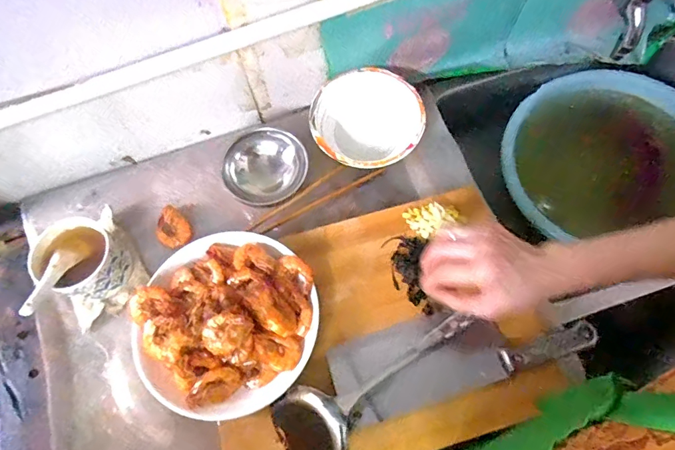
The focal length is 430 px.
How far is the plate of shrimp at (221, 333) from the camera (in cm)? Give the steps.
Endpoints: (131, 325), (319, 325)
Physical span ≈ 20.2 cm
Span in pixels = 319 − 131 = 188 px
Distance = focal length × physical span / span in pixels = 430 × 20.2 / 188 = 46.2 cm
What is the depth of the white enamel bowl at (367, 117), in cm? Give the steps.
Endpoints: (308, 117), (426, 117)
Physical span ≈ 16.6 cm
Span in pixels = 426 − 308 = 118 px
Distance = focal length × physical span / span in pixels = 430 × 16.6 / 118 = 60.5 cm
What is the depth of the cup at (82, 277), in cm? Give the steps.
Endpoints: (27, 258), (139, 258)
Physical span ≈ 13.5 cm
Span in pixels = 139 − 27 = 112 px
Distance = focal length × physical span / span in pixels = 430 × 13.5 / 112 = 51.8 cm
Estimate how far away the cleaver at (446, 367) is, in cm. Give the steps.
Endpoints: (360, 407), (593, 326)
Physical span ≈ 27.5 cm
Span in pixels = √((593 − 360)² + (407 − 326)²) = 247 px
Distance = focal length × physical span / span in pixels = 430 × 27.5 / 247 = 47.9 cm
